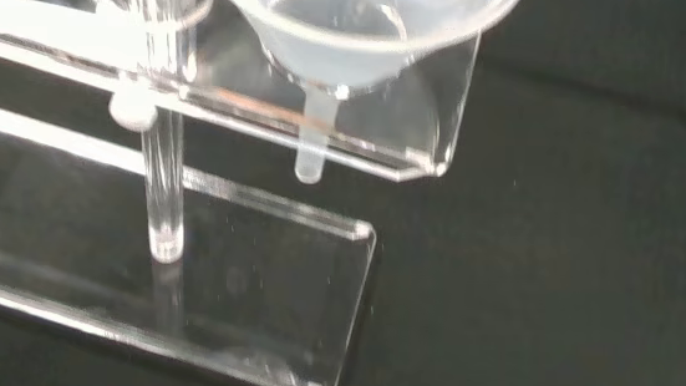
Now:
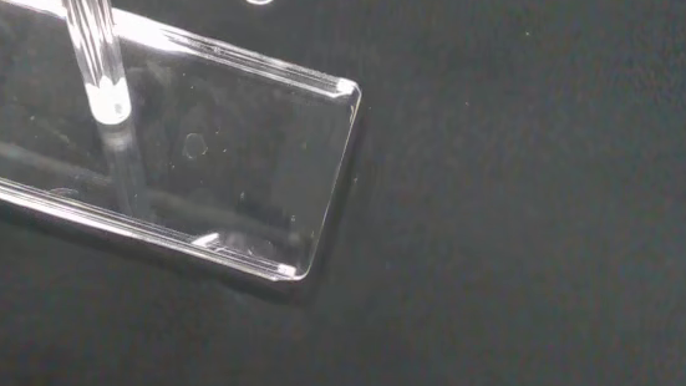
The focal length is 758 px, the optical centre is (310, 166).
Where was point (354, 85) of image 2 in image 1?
[369, 228]
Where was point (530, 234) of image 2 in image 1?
[524, 360]
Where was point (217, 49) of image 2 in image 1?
[255, 196]
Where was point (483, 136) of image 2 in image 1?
[481, 272]
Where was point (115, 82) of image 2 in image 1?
[174, 229]
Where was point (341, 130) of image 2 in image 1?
[360, 267]
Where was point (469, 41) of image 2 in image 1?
[467, 189]
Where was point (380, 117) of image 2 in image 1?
[392, 255]
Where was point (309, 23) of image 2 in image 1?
[331, 172]
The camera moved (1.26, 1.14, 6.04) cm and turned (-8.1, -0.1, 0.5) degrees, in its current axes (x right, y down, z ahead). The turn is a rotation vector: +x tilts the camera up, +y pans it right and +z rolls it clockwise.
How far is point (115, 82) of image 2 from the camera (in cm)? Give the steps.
In image 1: (174, 229)
Lens distortion: small
Corrected for the turn = (174, 229) rotated by (8.1, 0.1, -0.5) degrees = (176, 123)
Disparity in x = 176 - 115 = 61 px
Pixels from centre = 176 - 310 = -134 px
Depth = (focal length * move right - pixels from centre * move ahead) / disparity = (758 * 1.26 - (-134) * 6.04) / 61 = (955.08 - (-809.36)) / 61 = 1764.44 / 61 = 28.9 cm
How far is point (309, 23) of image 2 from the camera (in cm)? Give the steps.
In image 1: (331, 172)
Lens distortion: small
Corrected for the turn = (331, 172) rotated by (8.1, 0.1, -0.5) degrees = (332, 64)
Disparity in y = 64 - 23 = 41 px
Pixels from centre = 64 - 166 = -102 px
Depth = (focal length * move down - pixels from centre * move ahead) / disparity = (758 * 1.14 - (-102) * 6.04) / 41 = (864.12 - (-616.08)) / 41 = 1480.2 / 41 = 36.1 cm
